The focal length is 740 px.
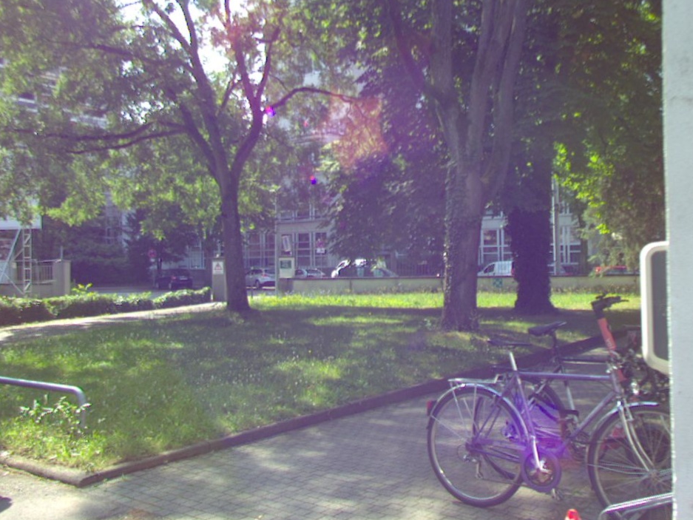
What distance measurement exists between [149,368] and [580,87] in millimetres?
10004

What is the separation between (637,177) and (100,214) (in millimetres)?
16456

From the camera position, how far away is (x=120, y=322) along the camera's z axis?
777 inches

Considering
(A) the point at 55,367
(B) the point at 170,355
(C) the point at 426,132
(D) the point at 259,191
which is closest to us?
(A) the point at 55,367

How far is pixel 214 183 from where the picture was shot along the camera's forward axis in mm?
21177

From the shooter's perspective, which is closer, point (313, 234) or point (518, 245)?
point (518, 245)

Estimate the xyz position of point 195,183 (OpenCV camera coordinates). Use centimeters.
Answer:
(-413, -207, 2029)

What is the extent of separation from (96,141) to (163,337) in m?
5.96

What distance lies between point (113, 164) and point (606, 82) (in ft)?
39.9

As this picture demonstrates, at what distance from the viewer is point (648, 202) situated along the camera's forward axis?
924 inches

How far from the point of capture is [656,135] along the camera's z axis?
19890 millimetres

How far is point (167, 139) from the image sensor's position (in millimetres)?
19565

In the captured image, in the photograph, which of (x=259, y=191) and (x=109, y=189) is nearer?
(x=259, y=191)

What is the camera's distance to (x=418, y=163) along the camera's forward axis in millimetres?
20668

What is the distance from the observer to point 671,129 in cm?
1826

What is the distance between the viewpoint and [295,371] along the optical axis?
916 centimetres

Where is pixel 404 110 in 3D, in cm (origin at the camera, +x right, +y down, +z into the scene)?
(165, -407, 2052)

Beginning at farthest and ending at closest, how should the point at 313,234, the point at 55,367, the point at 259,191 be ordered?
the point at 313,234, the point at 259,191, the point at 55,367

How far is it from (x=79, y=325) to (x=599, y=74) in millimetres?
13615

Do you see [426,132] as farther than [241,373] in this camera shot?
Yes

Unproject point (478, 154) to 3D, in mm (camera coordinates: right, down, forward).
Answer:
(3291, -2576, 18371)

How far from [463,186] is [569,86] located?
12.4 ft

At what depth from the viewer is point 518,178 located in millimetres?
11530
